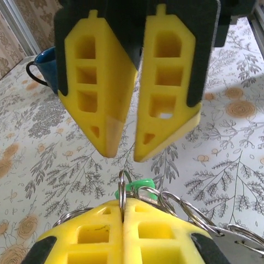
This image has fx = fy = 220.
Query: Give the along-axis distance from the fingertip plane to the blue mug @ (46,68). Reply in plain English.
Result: Looks like 15.0 in.
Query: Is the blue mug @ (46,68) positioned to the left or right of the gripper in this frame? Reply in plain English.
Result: Easy: left.
